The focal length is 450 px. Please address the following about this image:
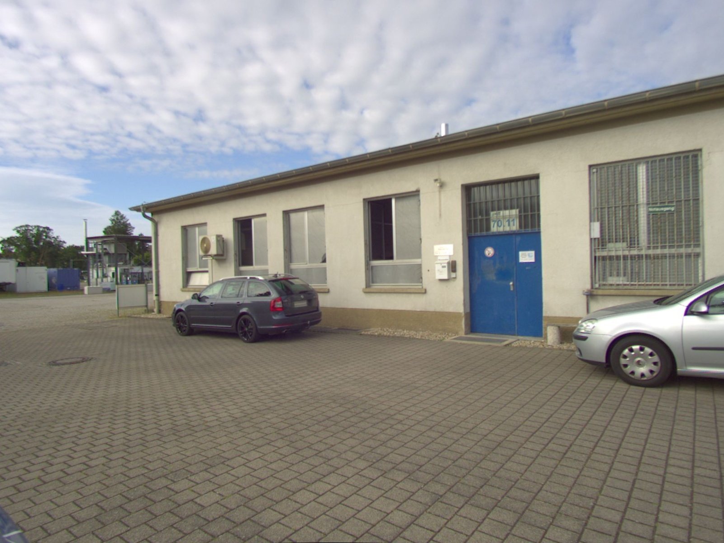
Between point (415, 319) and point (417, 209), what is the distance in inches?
98.9

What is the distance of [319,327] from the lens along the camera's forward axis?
34.0 ft

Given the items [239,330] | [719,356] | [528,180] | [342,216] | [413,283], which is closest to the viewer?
[719,356]

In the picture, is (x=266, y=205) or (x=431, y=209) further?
(x=266, y=205)

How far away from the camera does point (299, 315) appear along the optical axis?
998cm

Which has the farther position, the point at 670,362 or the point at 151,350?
the point at 151,350

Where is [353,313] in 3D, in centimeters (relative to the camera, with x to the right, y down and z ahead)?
(-24, 107, 1172)

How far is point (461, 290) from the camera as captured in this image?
9.98 metres

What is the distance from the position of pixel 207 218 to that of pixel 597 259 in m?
11.9

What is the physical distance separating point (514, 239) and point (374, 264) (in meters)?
3.53

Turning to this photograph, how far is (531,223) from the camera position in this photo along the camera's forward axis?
30.7 feet

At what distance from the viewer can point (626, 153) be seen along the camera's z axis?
8187 millimetres

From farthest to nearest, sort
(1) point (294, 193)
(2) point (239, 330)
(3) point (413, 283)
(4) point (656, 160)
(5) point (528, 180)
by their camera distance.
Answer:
1. (1) point (294, 193)
2. (3) point (413, 283)
3. (2) point (239, 330)
4. (5) point (528, 180)
5. (4) point (656, 160)

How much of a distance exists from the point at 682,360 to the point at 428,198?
5.94m

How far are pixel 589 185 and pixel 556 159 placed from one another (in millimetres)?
780

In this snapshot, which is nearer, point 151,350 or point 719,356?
point 719,356

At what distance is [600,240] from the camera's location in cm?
848

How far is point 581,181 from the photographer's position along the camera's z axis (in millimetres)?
8572

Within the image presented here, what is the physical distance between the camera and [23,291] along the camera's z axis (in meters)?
48.4

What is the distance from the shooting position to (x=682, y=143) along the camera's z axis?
7.74 metres

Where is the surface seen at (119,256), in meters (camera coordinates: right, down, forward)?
(-31.65, -1.89, 56.98)

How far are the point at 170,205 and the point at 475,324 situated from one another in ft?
37.5

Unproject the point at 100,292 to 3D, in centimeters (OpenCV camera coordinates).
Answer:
(-2921, 230, 4871)
